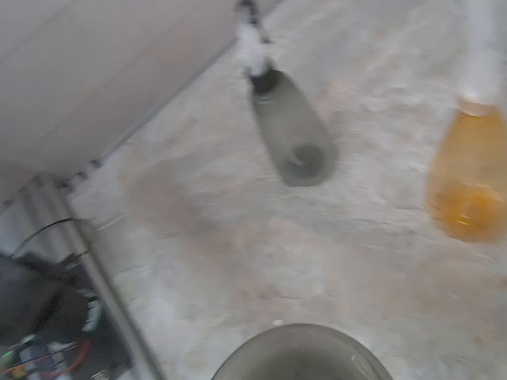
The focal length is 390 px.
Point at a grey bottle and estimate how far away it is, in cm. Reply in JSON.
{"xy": [292, 128], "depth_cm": 44.5}
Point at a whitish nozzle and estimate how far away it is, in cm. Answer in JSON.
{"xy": [479, 87], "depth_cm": 29.5}
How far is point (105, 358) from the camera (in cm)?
47.4
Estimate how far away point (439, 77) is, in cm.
53.9
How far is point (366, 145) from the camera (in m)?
0.52
